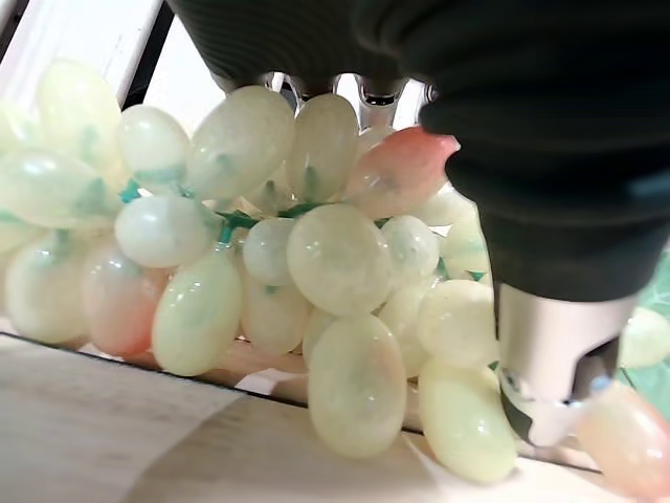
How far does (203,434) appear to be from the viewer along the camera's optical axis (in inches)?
3.27

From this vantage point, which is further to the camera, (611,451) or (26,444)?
(611,451)

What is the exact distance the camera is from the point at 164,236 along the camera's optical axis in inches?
3.48

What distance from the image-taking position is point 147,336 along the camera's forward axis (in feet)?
0.331

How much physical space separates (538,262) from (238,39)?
78mm

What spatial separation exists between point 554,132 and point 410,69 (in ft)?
0.091

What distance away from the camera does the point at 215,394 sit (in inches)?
3.81

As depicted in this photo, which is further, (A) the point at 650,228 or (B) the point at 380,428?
(B) the point at 380,428

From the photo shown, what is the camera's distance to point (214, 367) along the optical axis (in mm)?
100

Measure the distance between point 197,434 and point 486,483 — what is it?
7.7cm

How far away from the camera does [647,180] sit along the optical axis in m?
0.045

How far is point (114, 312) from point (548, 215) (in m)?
0.114

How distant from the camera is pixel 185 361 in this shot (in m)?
0.093

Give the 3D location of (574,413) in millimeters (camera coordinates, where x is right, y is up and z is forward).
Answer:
(54, -34, 75)

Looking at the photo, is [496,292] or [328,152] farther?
[328,152]

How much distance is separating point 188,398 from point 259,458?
0.093 ft

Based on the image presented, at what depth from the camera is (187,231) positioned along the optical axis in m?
0.091

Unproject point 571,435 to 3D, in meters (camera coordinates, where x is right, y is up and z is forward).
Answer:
(0.066, -0.048, 0.092)

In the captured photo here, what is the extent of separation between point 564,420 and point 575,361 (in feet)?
0.068

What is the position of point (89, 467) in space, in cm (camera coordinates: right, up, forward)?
(-5.2, -4.2, 6.7)

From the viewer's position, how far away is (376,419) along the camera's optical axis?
0.274ft
